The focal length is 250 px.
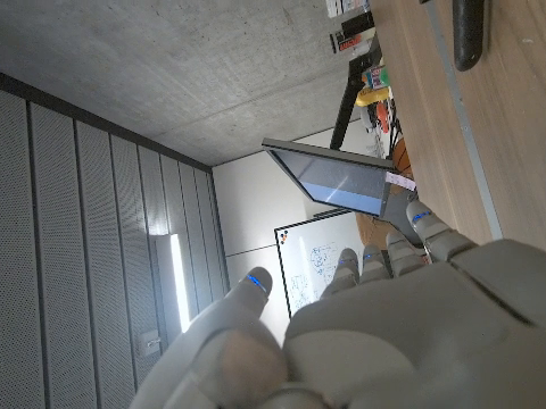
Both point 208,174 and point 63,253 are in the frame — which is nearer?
point 63,253

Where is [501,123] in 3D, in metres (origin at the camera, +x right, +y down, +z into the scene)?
(0.175, -0.058, 0.173)

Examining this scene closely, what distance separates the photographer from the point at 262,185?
263.9 centimetres

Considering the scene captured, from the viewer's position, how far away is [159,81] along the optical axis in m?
1.56

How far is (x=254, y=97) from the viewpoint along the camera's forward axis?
1827 millimetres

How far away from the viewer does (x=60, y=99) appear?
5.319ft

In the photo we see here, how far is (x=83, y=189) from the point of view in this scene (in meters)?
1.60

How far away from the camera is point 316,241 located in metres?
2.09

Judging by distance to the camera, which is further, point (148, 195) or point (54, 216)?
point (148, 195)

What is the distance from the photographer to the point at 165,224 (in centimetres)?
208.0

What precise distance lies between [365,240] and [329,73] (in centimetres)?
111.1

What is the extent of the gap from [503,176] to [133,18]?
4.724 ft

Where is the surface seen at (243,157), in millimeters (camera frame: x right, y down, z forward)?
(-283, -452, 2756)

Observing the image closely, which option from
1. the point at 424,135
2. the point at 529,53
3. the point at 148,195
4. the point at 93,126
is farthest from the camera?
the point at 148,195

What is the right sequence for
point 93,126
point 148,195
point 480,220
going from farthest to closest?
point 148,195
point 93,126
point 480,220

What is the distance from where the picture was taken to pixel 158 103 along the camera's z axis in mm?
1744

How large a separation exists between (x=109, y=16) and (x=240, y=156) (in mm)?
1608

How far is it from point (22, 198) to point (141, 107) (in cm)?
75.0

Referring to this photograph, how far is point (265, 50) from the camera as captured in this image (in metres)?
1.45

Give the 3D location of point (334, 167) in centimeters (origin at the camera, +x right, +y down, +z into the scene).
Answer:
(18.1, -9.7, 71.0)

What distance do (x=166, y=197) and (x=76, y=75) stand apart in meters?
0.90

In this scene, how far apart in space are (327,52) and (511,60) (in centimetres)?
157.3

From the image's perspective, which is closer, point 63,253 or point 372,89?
point 372,89
